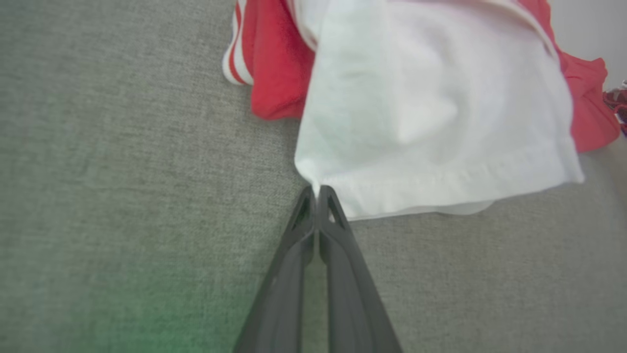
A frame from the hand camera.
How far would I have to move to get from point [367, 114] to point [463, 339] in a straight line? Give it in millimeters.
116 mm.
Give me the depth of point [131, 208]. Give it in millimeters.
79 mm.
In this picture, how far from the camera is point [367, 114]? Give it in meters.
0.081 m.
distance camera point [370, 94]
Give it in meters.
0.078 m.
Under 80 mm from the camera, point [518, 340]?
No.
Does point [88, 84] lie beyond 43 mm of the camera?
Yes.
